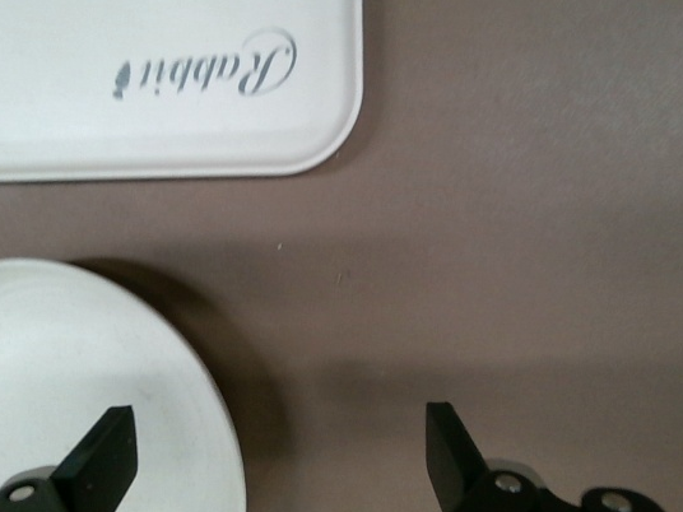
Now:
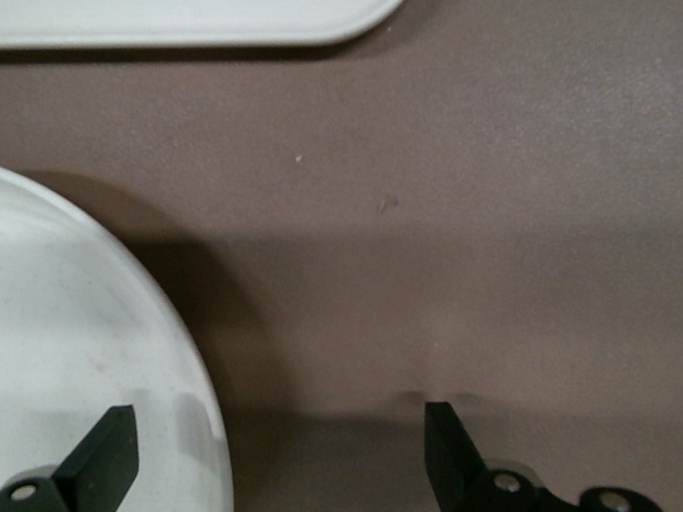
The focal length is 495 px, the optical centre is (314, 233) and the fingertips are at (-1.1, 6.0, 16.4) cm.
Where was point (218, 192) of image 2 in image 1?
[224, 270]
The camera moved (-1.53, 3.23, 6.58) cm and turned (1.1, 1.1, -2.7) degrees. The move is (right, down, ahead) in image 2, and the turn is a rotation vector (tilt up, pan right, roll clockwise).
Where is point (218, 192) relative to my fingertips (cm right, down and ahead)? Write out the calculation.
In image 1: (224, 270)
Lens distortion: small
Corrected for the turn = (224, 270) rotated by (-1.1, -1.1, 2.7) degrees = (212, 275)
Shift in y = 275 − 192 = 83 px
Pixels from centre = 275 − 233 = 42 px
Depth = (focal length × move down − pixels from centre × move ahead) / shift = (495 × 3.23 − 42 × 6.58) / 83 = (1598.85 − 276.36) / 83 = 1322.49 / 83 = 15.9 cm
Right of the camera = (x − centre x) × depth / focal length = (218 − 314) × 15.9 / 495 = -3.1 cm
Down from the camera = (y − centre y) × depth / focal length = (192 − 233) × 15.9 / 495 = -1.3 cm
From the fingertips = (right, down, depth) − fingertips = (-3.1, -1.3, 15.9) − (-1.1, 6.0, 16.4) = (-2.0, -7.3, -0.5) cm
Would the fingertips close on that exact spot? no
